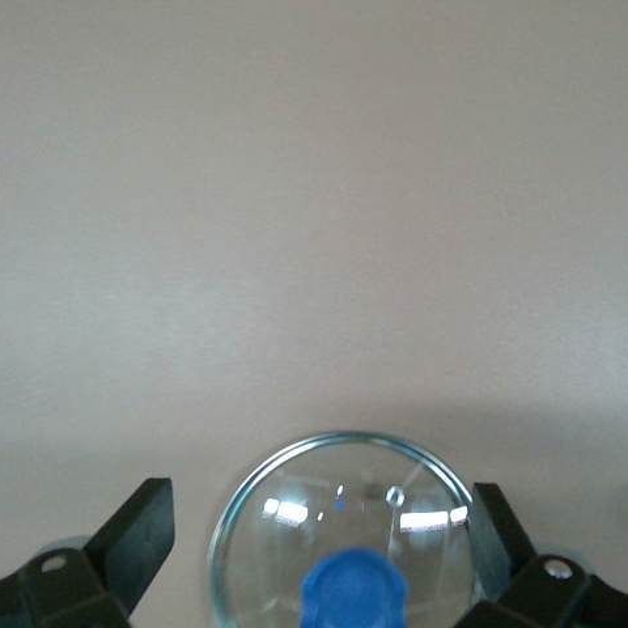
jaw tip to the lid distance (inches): 6
